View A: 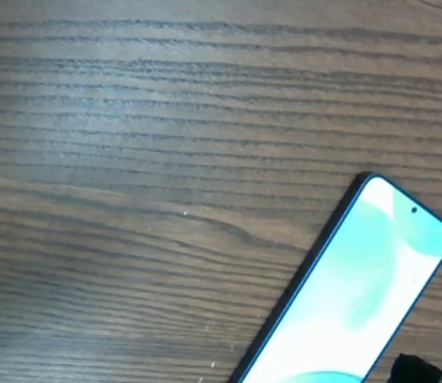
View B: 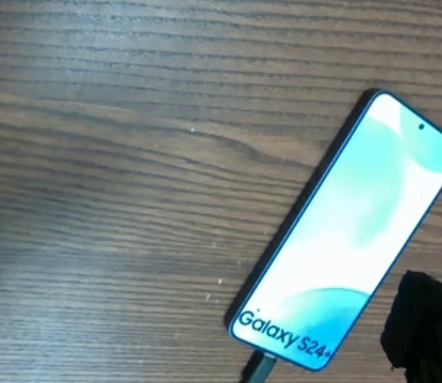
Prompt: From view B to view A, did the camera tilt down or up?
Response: up

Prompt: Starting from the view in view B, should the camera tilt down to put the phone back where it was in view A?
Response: no

